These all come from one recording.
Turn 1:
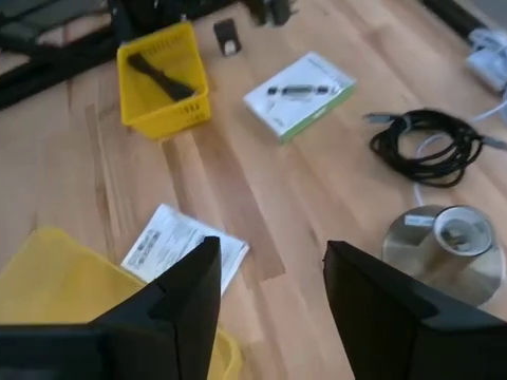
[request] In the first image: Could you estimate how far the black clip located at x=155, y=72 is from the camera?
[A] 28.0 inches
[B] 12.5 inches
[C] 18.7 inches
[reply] C
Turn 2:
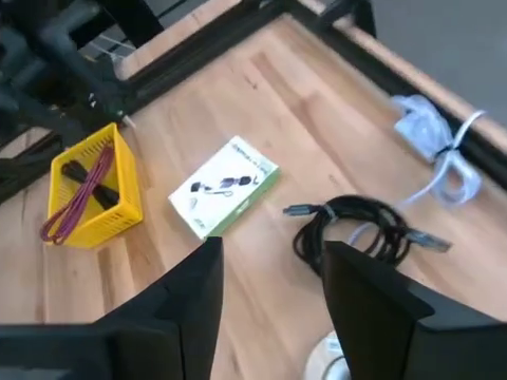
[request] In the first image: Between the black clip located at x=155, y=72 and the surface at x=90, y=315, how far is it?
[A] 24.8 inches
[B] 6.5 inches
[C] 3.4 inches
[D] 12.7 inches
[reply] D
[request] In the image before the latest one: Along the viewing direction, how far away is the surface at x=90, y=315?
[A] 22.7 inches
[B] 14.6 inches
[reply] B
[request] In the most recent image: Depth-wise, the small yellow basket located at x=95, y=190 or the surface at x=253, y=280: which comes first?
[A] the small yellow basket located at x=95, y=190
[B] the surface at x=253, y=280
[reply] B
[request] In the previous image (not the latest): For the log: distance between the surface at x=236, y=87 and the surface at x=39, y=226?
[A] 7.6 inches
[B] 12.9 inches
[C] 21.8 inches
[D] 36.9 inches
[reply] B
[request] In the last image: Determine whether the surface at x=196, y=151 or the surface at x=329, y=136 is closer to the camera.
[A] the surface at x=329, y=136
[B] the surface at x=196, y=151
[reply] A
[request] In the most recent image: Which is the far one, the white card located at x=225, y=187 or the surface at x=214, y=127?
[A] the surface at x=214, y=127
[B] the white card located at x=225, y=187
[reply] A
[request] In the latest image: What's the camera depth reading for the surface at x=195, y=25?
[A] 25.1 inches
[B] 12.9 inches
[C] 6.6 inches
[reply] A
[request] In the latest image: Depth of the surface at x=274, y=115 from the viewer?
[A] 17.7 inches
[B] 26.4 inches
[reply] A
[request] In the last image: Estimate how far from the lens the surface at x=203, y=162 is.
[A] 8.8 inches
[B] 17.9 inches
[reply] B
